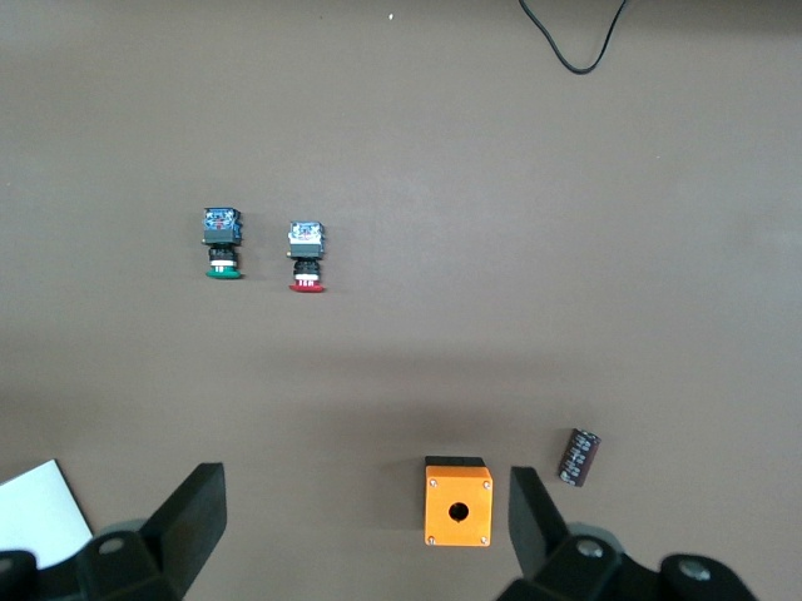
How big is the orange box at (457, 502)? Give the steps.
Physical size ≈ 9.7 cm
Edges: (457, 544), (459, 457)
Size in the image = √((459 − 457)² + (544 − 457)²) = 87 px
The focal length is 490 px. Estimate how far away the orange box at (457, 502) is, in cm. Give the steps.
Distance from the camera = focal length × physical size / size in the image = 490 × 9.7 / 87 = 54.6 cm
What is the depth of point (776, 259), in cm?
57.9
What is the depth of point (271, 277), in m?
0.58
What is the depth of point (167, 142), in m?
0.56
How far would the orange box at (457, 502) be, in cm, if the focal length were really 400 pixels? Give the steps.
Distance from the camera = focal length × physical size / size in the image = 400 × 9.7 / 87 = 44.6 cm
